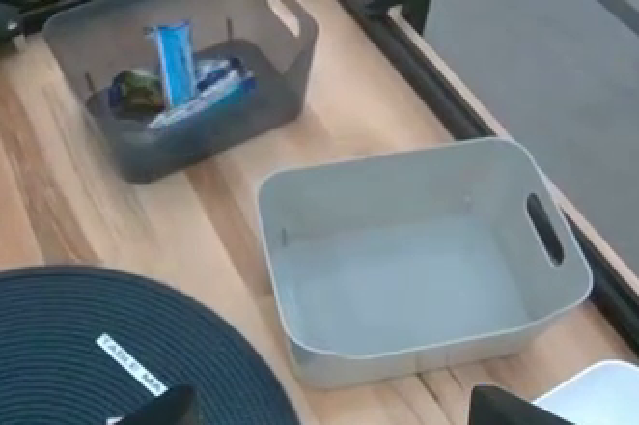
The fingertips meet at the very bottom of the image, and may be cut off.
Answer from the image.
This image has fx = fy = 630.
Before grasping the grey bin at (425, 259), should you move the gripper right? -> Yes.
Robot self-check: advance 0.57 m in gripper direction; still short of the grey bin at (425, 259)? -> No.
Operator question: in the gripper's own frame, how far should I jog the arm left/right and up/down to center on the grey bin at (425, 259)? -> 0.103 m to the right and 0.083 m down.
